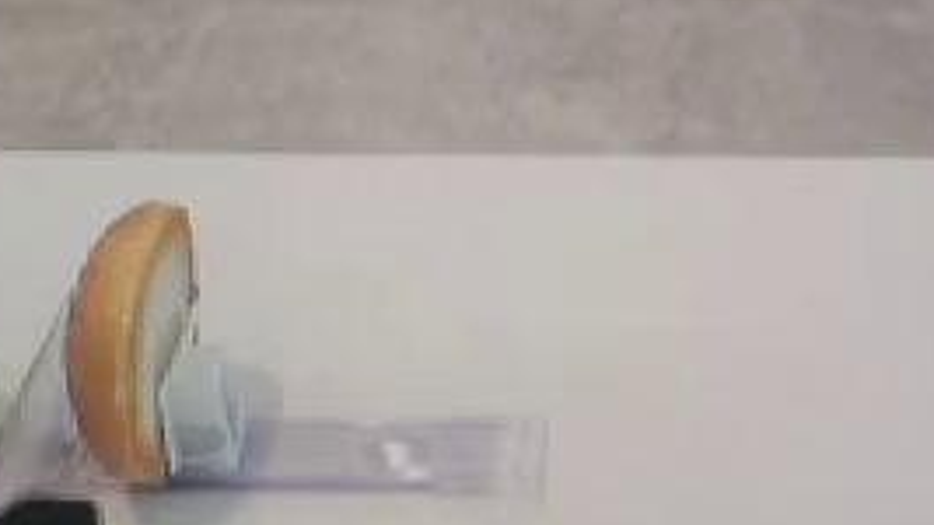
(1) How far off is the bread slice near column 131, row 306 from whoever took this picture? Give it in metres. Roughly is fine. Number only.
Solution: 0.54
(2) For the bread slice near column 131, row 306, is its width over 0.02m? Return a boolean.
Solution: true
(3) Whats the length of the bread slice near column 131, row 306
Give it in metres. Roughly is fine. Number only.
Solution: 0.09
